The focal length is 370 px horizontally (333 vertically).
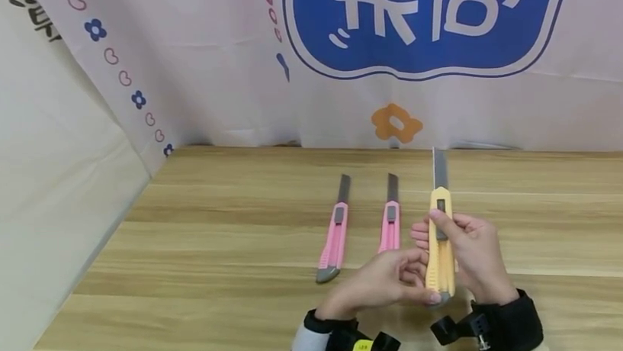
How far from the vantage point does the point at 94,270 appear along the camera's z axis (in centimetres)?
64.1

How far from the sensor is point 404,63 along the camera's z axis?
57.2cm

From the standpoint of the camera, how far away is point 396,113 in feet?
2.169

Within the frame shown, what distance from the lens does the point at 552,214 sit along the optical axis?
0.549 m

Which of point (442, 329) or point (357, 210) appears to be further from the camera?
point (357, 210)

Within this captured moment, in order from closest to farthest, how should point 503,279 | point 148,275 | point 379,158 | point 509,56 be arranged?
point 503,279, point 509,56, point 148,275, point 379,158

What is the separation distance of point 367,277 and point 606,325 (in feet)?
1.116

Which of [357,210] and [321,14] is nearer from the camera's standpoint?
[321,14]

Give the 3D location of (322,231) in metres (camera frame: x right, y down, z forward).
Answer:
(0.019, 0.103, 0.609)

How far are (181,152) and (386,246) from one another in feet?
1.606

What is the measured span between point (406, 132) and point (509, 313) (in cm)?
42.8

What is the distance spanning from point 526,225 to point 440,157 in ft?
0.843

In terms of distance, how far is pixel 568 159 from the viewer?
636 mm

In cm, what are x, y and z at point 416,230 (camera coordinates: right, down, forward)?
(12.9, 7.6, 43.8)

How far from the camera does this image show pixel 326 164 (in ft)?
2.395

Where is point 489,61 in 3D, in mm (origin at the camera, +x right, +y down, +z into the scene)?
(280, -202, 538)

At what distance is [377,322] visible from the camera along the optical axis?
0.490m

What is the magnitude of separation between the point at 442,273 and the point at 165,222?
480 millimetres

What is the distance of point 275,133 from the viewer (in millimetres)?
777

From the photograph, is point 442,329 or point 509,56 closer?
point 442,329

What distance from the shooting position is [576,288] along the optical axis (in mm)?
460

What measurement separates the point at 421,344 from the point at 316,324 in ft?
0.564

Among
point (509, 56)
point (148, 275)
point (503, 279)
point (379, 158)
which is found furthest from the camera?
point (379, 158)
